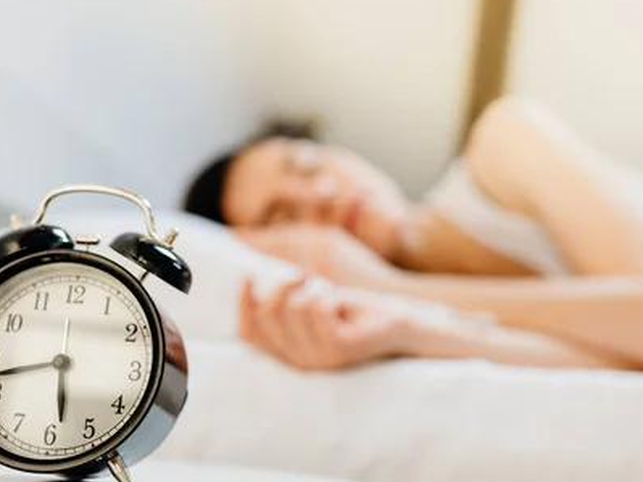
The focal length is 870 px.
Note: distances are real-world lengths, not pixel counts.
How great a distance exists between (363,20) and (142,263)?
1.80ft

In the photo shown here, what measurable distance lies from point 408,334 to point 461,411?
0.38ft

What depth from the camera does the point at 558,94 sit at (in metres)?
0.92

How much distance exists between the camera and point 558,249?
111 centimetres

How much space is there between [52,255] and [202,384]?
283mm

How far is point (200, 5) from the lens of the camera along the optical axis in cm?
110

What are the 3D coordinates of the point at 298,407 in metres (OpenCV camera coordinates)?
(-0.02, 0.15, 0.78)

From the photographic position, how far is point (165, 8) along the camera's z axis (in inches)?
43.3

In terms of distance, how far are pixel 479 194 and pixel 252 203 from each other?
38 cm

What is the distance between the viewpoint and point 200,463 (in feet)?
2.32

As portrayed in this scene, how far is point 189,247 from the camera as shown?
0.98 meters

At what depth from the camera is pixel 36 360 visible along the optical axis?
0.54 metres

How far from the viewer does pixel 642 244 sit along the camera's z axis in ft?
3.25

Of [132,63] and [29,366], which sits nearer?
[29,366]

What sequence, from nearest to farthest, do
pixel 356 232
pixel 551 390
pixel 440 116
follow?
pixel 551 390, pixel 440 116, pixel 356 232

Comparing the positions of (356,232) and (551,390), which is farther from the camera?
(356,232)

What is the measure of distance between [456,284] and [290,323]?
1.03 feet

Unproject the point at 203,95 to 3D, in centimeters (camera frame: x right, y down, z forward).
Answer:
(-16, -20, 120)

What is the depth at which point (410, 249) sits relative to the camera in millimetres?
1292

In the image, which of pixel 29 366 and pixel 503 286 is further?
pixel 503 286

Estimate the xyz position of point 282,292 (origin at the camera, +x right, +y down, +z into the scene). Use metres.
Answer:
(-0.04, 0.05, 0.85)

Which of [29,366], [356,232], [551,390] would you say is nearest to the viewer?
[29,366]

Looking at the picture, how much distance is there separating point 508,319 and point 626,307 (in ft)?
0.42
